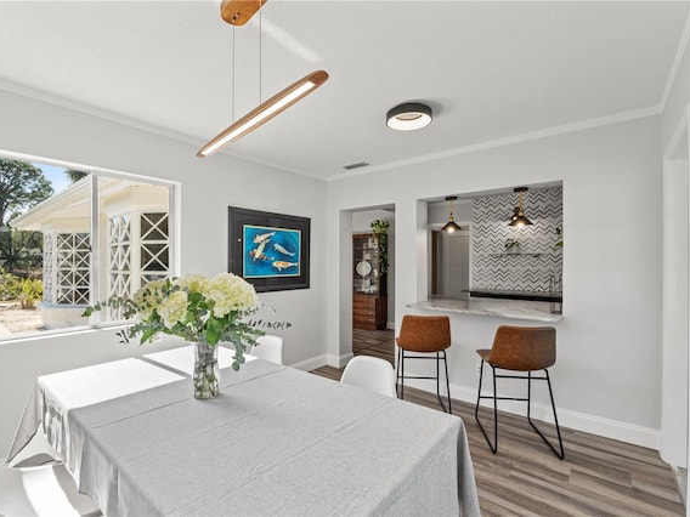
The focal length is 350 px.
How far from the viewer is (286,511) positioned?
0.92 m

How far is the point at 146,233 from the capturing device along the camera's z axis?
10.5ft

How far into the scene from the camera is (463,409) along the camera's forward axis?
3.38 meters

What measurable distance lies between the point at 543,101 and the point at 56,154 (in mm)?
3576

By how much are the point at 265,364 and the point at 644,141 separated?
324 centimetres

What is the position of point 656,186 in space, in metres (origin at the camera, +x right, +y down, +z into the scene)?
(2.33, -0.54, 2.64)

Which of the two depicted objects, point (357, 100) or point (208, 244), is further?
point (208, 244)

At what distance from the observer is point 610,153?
9.29ft

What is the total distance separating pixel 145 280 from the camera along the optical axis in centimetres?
319

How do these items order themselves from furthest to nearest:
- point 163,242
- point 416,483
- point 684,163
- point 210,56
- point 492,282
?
point 492,282, point 163,242, point 684,163, point 210,56, point 416,483

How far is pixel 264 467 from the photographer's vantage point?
1.11m

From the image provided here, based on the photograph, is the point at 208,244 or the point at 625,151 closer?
the point at 625,151

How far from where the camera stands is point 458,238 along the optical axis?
6.74 metres

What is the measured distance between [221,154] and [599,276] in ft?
12.0

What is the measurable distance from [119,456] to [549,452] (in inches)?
111

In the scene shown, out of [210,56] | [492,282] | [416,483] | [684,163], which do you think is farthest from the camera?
[492,282]

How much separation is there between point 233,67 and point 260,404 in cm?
192

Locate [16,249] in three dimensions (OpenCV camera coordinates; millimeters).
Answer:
(-2339, -64, 2487)

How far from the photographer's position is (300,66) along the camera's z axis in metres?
2.11

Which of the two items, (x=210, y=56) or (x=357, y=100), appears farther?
(x=357, y=100)

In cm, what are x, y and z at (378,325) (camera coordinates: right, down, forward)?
(67, 136, 709)

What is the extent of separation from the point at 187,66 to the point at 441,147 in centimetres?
243

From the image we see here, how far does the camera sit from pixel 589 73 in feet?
7.18
